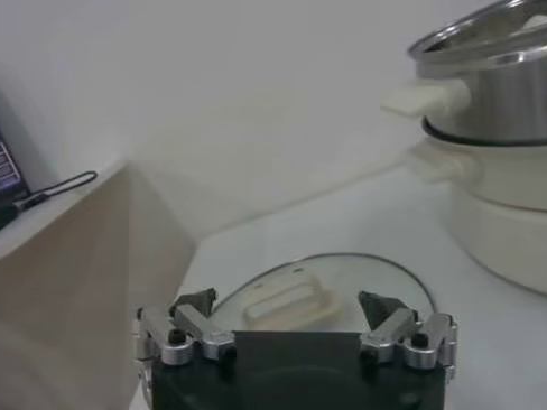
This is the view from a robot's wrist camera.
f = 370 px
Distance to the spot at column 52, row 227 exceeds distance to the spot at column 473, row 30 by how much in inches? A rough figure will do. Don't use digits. fourteen inches
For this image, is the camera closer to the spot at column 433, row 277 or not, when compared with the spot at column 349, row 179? yes
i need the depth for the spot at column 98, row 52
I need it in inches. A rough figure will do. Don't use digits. twenty-four inches
